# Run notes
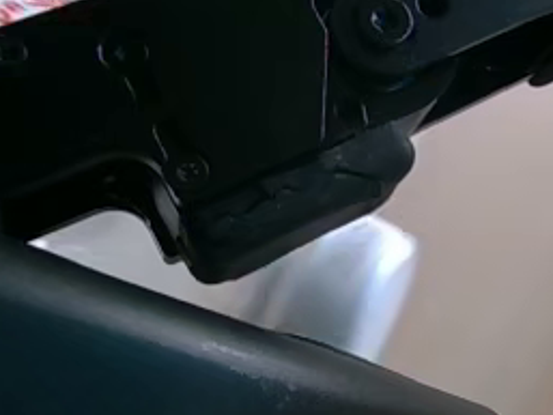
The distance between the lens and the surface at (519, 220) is 96.5 cm.
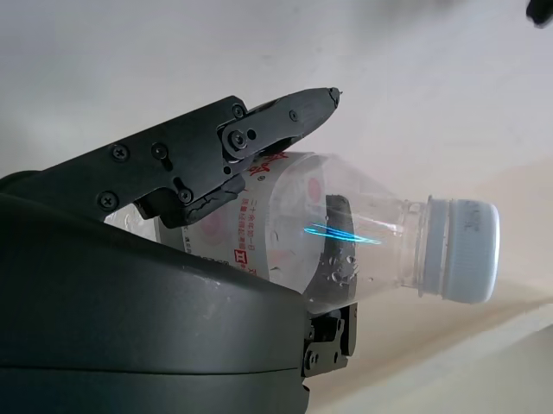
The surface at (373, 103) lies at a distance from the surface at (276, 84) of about 11.1 cm.
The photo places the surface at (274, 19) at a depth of 20.4 cm.
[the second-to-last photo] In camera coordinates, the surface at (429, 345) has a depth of 99.9 cm.
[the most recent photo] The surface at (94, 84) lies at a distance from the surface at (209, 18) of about 7.5 cm.
